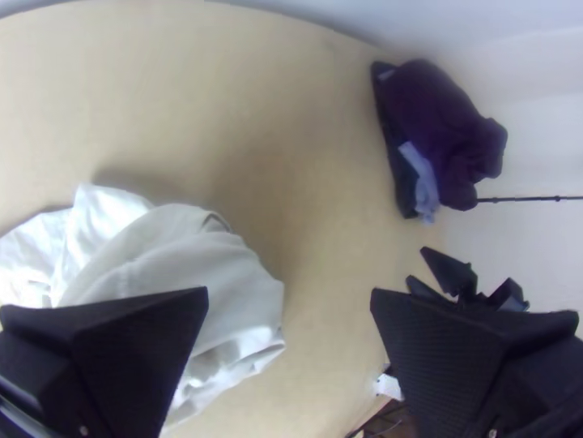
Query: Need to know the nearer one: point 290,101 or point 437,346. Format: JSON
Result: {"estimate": "point 437,346"}
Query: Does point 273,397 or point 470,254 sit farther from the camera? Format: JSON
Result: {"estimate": "point 470,254"}
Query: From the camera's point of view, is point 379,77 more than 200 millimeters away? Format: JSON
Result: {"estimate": true}
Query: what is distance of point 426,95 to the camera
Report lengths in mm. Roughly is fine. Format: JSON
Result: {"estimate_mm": 409}
